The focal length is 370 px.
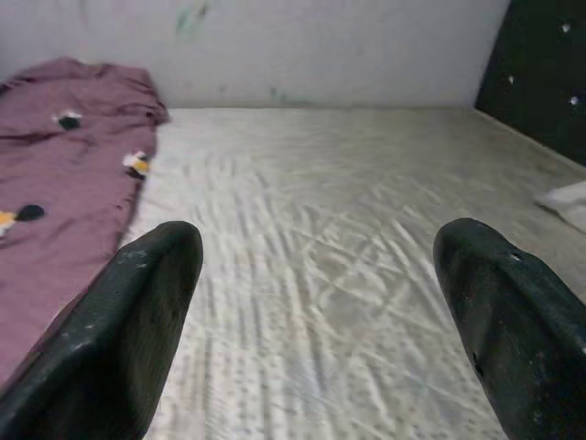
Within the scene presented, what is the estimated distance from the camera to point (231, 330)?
545mm

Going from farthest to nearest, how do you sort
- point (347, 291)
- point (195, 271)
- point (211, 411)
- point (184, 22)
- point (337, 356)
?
point (184, 22), point (347, 291), point (337, 356), point (211, 411), point (195, 271)

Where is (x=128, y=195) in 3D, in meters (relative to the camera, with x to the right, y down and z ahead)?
(-0.348, -0.052, 0.773)

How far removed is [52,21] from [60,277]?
0.905 metres

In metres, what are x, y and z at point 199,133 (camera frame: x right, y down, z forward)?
(-0.287, -0.261, 1.108)

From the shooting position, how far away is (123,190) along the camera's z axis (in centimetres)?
78.6

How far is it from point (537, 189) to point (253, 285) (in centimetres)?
82.0

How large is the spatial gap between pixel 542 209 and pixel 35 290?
1058 millimetres

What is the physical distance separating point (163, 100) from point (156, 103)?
0.518 feet

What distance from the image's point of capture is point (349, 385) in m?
0.483

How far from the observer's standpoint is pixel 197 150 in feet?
3.329

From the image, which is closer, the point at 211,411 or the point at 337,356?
the point at 211,411

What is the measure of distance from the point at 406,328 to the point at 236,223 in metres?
0.381

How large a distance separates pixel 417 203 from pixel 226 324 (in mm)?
537

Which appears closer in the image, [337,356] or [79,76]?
[337,356]

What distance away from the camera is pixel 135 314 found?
0.065 m

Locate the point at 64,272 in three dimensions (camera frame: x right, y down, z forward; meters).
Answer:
(-0.372, 0.084, 0.596)

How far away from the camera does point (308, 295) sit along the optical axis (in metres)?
0.608

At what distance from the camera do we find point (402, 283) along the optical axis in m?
0.643

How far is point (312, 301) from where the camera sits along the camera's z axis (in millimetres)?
599

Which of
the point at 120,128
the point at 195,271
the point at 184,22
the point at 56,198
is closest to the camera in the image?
the point at 195,271

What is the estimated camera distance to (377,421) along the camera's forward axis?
1.465 feet

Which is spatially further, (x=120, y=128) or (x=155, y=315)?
(x=120, y=128)
